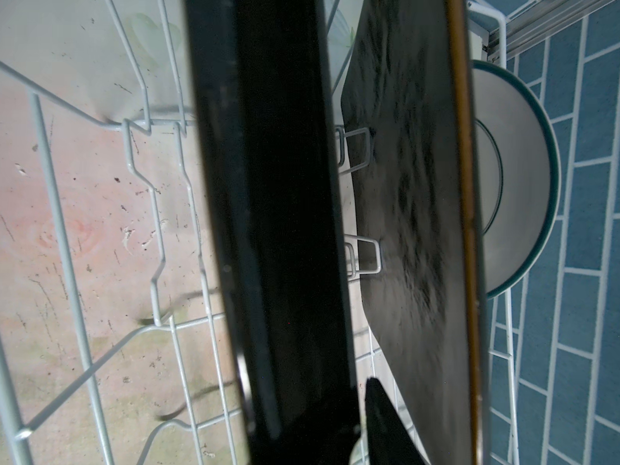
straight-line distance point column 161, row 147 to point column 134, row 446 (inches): 9
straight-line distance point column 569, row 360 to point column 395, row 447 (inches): 16
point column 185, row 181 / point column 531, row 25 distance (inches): 20
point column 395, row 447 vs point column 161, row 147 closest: point column 395, row 447
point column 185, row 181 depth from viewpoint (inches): 9
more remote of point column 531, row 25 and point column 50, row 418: point column 531, row 25
